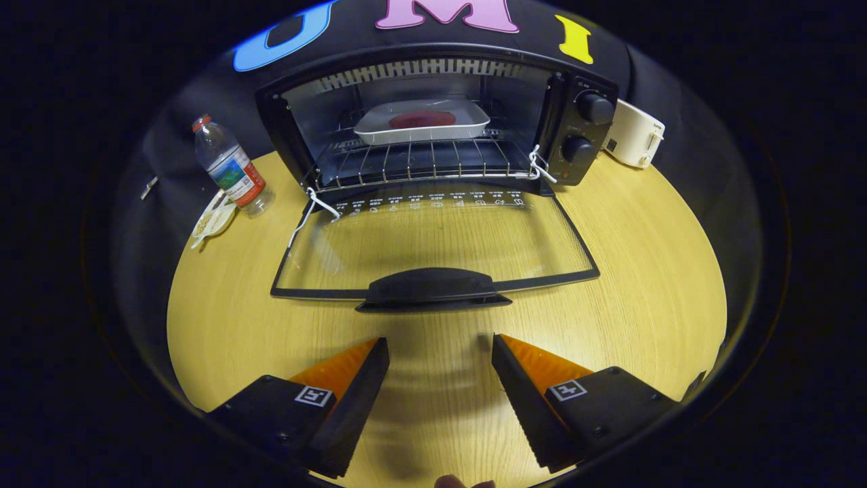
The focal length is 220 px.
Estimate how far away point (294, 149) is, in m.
0.16
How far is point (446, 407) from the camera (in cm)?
12.9
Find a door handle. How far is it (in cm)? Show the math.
Location: (433, 289)
Edges: (365, 292), (496, 287)
Size in pixels = √((496 - 365)² + (292 - 287)²) = 131 px
Actual size ≈ 8.9 cm
Depth = focal length × actual size / size in pixels = 220 × 8.9 / 131 = 14.9 cm
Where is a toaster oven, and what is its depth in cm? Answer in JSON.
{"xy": [433, 122], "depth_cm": 20.8}
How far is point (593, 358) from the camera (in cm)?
13.8
